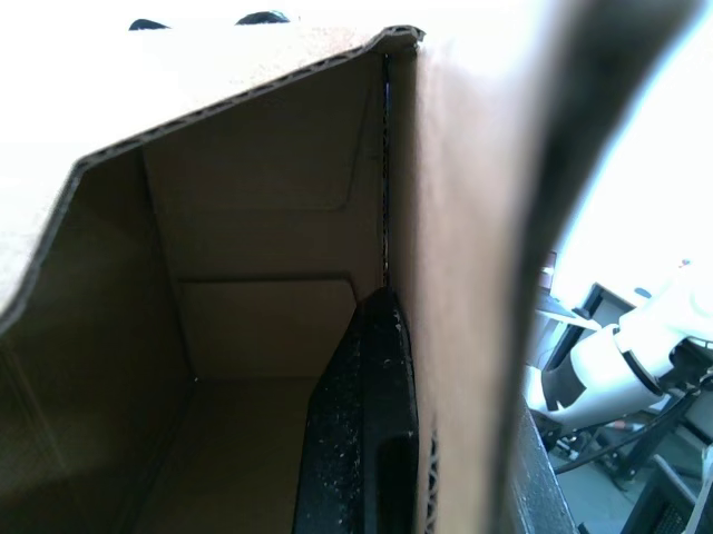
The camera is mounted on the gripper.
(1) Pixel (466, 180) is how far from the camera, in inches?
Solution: 2.2 in from the camera.
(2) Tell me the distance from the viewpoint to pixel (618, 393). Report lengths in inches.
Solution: 13.3 in or so.
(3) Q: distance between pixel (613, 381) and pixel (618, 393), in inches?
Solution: approx 0.4 in
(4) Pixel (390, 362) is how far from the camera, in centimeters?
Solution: 6.8 cm from the camera.
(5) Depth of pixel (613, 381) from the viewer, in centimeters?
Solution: I'd estimate 33.8 cm.
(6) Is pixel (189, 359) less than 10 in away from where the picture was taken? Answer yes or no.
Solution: Yes
